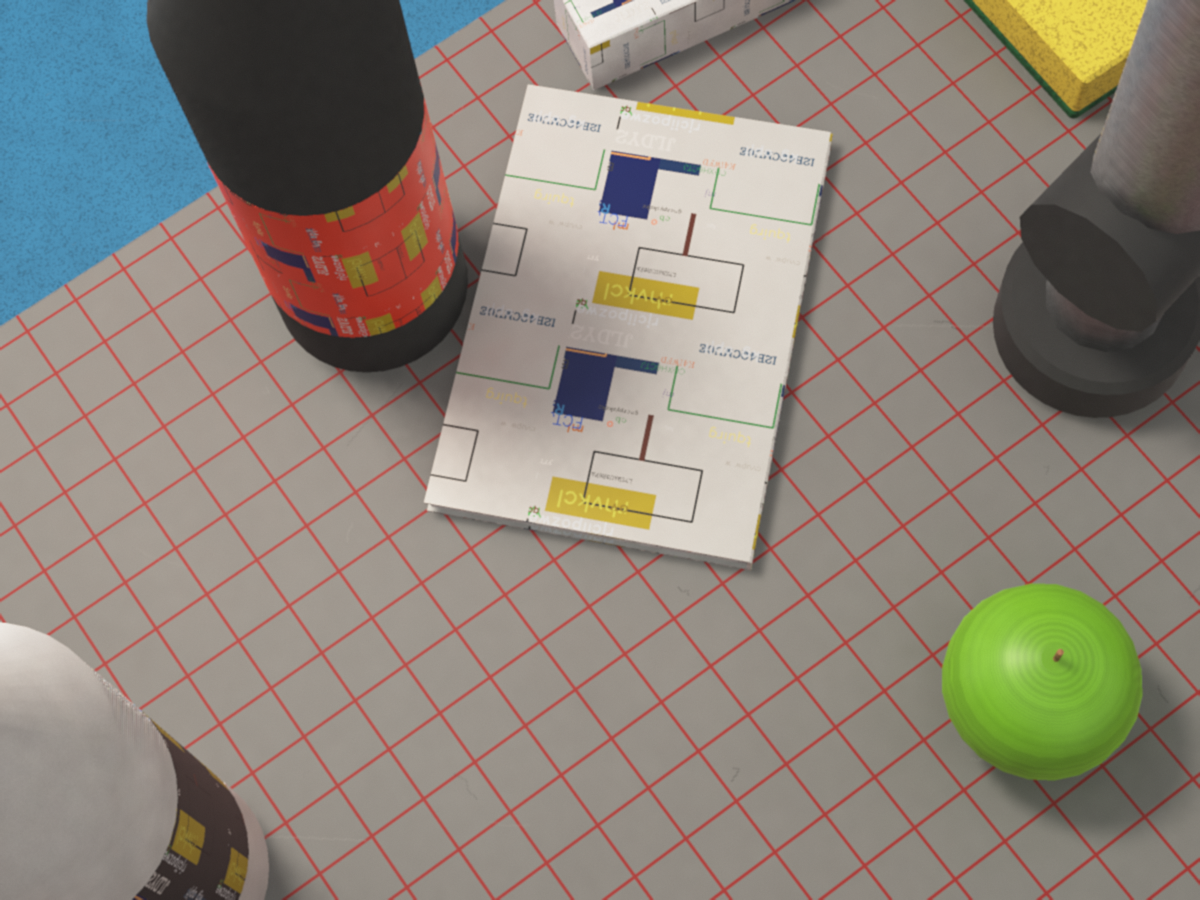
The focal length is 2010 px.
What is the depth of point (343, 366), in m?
0.904
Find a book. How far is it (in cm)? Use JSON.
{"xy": [633, 327], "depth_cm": 89.6}
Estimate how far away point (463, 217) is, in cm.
93.2
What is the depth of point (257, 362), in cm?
91.1
